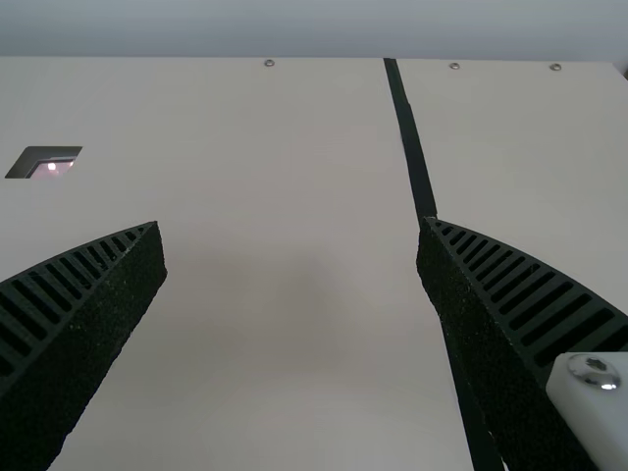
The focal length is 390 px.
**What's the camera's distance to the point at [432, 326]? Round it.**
29cm from the camera.

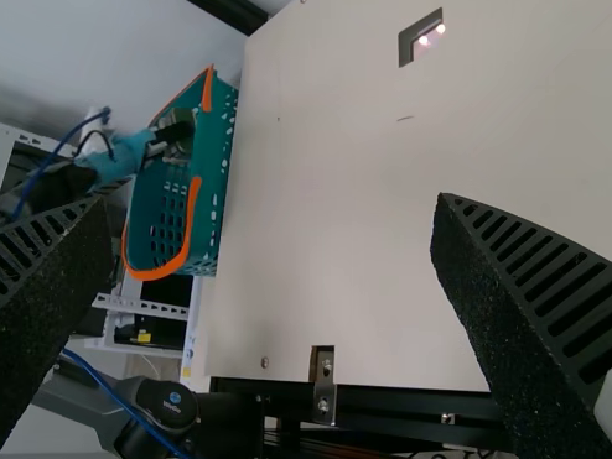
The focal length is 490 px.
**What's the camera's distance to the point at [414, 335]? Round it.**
46cm from the camera.

